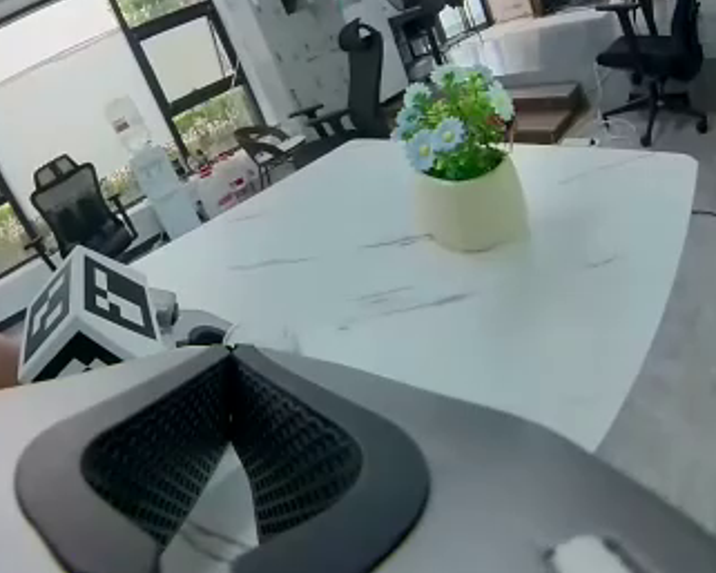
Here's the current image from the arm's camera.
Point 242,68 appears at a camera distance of 2.73 m.
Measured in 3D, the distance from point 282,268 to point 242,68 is 3.26 m.
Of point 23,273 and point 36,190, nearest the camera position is point 36,190.
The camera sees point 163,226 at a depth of 2.46 m.
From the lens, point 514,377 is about 0.26 m away.
